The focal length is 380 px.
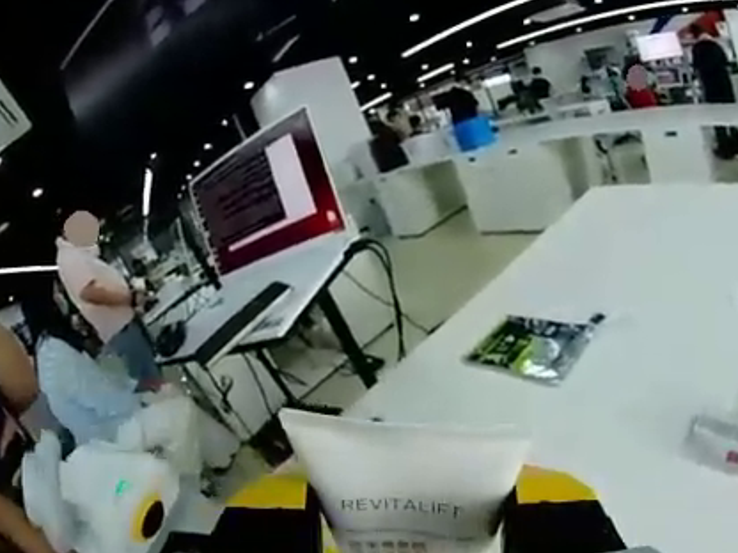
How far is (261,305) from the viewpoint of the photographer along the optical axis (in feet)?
1.594

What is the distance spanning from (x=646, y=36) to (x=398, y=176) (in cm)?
367.8

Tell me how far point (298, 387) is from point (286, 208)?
1640mm

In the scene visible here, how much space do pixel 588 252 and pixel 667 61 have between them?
4.638 metres

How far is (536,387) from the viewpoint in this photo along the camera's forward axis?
1.302ft

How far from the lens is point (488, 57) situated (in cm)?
524.2

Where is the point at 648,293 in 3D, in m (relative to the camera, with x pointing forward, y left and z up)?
(0.440, -0.406, -0.017)

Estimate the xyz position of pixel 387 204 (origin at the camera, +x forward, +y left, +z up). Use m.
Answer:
(4.015, -0.192, 0.779)

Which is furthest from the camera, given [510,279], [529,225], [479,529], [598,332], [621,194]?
[529,225]

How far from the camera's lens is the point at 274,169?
2.074 feet

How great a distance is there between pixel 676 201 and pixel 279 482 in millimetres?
965

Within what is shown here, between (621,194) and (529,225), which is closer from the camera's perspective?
(621,194)

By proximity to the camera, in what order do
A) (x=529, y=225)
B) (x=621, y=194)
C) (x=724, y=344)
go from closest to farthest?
1. (x=724, y=344)
2. (x=621, y=194)
3. (x=529, y=225)

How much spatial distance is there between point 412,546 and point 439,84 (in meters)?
6.443

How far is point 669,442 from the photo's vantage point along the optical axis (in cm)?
23.7

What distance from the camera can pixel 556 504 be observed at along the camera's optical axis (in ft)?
0.231

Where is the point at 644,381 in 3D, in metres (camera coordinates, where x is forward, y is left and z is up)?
(0.316, -0.298, -0.111)

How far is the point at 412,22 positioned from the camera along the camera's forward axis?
4.394 m

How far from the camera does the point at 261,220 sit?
67.7cm

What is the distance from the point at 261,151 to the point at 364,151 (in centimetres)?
355.8

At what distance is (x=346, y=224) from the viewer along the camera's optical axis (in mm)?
603

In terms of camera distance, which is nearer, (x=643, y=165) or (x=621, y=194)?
(x=621, y=194)

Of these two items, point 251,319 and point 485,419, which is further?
point 251,319
